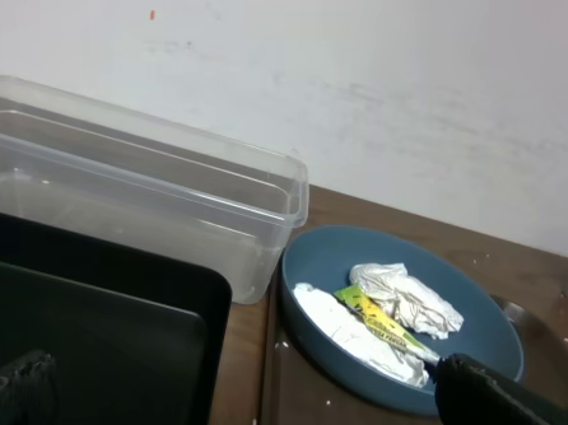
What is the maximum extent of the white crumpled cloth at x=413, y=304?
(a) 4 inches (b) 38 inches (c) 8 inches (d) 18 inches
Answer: (a)
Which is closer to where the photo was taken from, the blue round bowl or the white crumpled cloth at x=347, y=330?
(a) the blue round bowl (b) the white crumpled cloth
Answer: (b)
